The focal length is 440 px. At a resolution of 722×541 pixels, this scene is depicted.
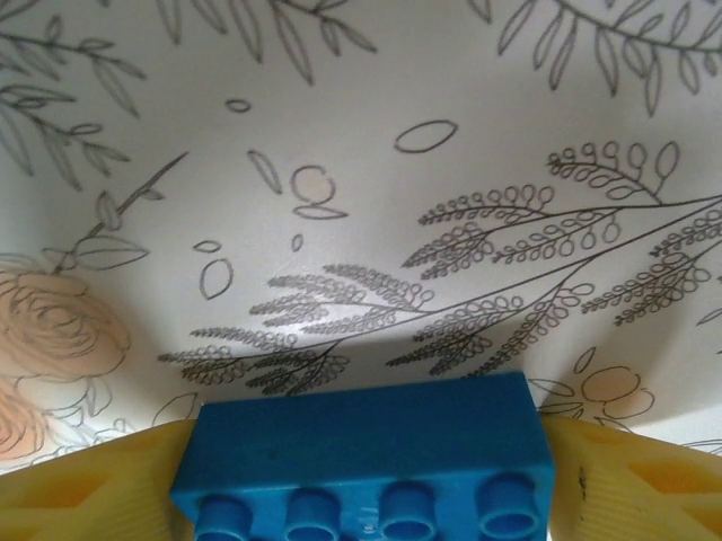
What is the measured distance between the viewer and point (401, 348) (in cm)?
7.9

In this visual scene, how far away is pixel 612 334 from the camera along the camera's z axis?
3.00 inches

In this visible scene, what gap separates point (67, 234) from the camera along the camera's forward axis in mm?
67

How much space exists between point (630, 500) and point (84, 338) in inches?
3.64

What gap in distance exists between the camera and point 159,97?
55 mm

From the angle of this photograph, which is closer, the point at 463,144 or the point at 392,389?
the point at 463,144

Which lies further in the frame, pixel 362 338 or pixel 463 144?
pixel 362 338

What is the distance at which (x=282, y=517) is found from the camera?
0.076 m

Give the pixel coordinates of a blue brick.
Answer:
(367,457)

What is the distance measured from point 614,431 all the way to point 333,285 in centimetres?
5.9

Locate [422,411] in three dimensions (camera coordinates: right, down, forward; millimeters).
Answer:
(10, 25, 78)

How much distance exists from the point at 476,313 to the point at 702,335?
0.040 meters

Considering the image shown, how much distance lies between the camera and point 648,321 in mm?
74

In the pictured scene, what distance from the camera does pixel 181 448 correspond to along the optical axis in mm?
81

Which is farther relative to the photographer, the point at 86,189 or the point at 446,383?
the point at 446,383

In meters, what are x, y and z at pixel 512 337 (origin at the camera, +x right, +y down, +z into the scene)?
(0.026, 0.012, 0.077)

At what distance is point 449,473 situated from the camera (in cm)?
6.9

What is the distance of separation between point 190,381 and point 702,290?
92 mm
